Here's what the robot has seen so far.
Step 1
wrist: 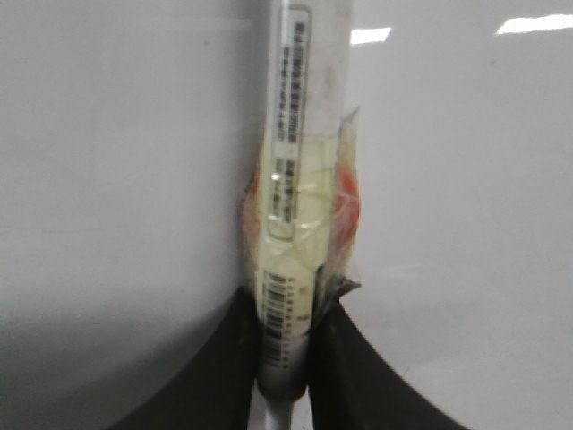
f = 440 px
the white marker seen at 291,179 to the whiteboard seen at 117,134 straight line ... 4.3 centimetres
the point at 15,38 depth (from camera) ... 8.9 centimetres
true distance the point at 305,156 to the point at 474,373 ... 10.3 centimetres
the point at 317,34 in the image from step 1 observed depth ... 7.4 centimetres
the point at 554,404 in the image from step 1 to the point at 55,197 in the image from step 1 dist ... 16.9 centimetres
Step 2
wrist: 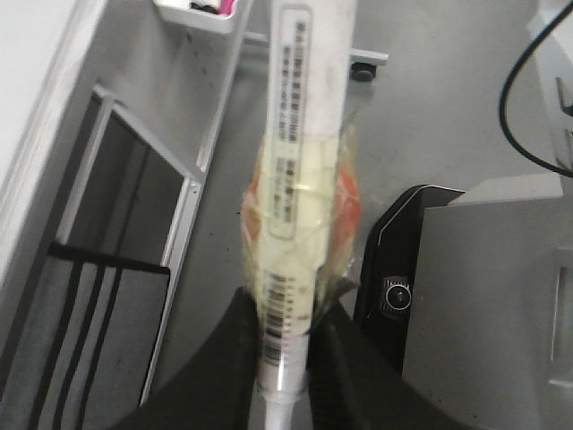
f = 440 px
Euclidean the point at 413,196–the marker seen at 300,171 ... 90.1 centimetres
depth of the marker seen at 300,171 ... 8.5 centimetres
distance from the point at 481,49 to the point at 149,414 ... 128.4 centimetres
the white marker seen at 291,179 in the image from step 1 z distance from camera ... 8.4 centimetres
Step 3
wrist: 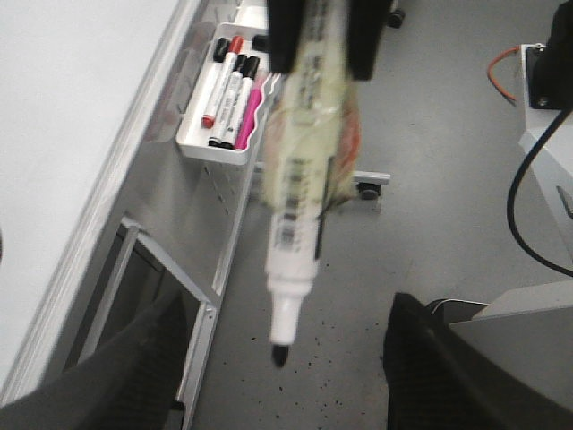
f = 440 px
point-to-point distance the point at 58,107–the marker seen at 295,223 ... 25.1 centimetres
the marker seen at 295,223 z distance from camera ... 11.6 centimetres
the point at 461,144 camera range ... 126.7 centimetres
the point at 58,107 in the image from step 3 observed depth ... 30.0 centimetres
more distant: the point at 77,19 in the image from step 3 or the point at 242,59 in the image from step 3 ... the point at 242,59 in the image from step 3
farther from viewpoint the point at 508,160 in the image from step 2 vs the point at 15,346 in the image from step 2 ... the point at 508,160 in the image from step 2
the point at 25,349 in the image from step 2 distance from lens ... 35.0 centimetres
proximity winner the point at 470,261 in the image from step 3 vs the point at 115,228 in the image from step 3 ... the point at 115,228 in the image from step 3
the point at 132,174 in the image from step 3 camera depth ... 34.3 centimetres
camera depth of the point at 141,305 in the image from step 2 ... 54.1 centimetres
